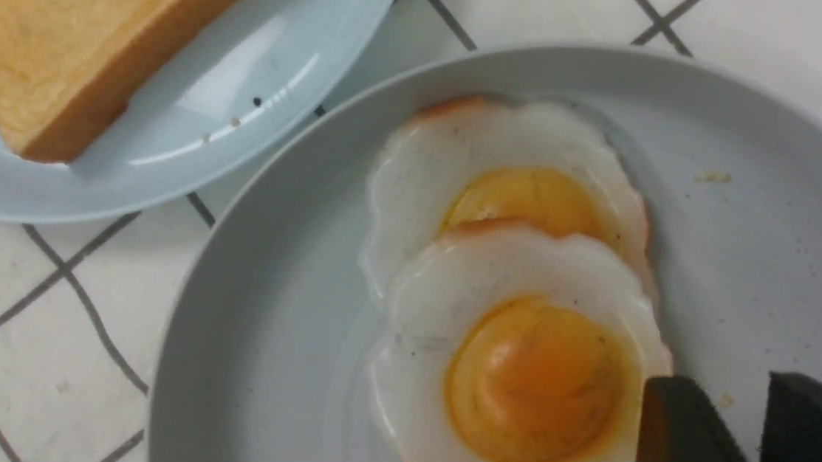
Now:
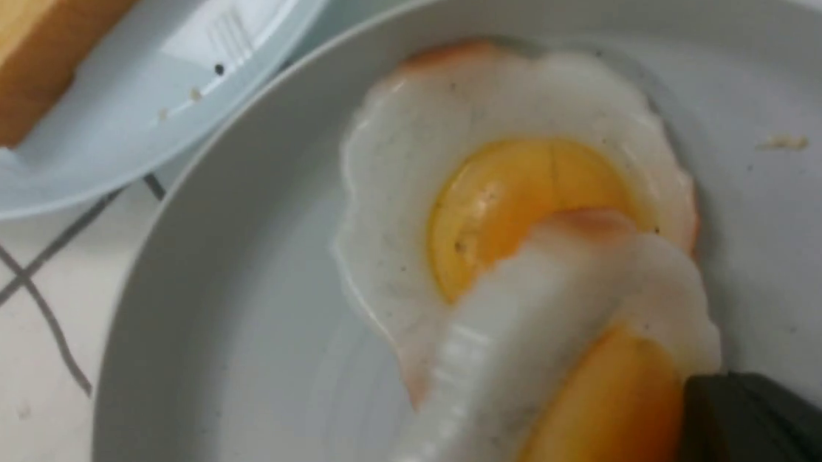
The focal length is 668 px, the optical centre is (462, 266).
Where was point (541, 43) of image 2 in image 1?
[527, 94]
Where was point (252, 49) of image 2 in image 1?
[287, 88]
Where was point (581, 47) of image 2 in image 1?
[558, 98]
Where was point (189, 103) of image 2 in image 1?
[230, 129]
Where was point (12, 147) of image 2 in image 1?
[67, 162]
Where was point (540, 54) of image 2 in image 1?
[522, 106]
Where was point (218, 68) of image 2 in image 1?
[256, 100]
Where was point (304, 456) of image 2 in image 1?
[321, 429]
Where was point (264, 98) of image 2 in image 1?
[306, 129]
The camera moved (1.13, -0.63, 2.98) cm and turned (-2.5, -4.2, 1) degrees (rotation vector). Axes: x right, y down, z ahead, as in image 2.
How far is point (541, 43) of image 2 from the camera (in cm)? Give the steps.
Same point in image 1: (527, 94)
Lens distortion: small
With the camera's turn undone = (527, 94) rotated by (2.5, 4.2, -1) degrees = (575, 59)
Parallax in x = 575 - 541 = 34 px
Pixels from centre = 575 - 462 = 113 px
Depth = (focal length × move right - pixels from centre × move ahead) / parallax = (668 × 1.13 - 113 × 2.98) / 34 = (754.84 - 336.74) / 34 = 418.1 / 34 = 12.3 cm
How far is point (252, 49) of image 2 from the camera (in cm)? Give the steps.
Same point in image 1: (287, 88)
Lens distortion: small
With the camera's turn undone = (287, 88) rotated by (2.5, 4.2, -1) degrees = (333, 62)
Parallax in x = 333 - 252 = 81 px
Pixels from centre = 333 - 462 = -129 px
Depth = (focal length × move right - pixels from centre × move ahead) / parallax = (668 × 1.13 - (-129) × 2.98) / 81 = (754.84 - (-384.42)) / 81 = 1139.26 / 81 = 14.1 cm
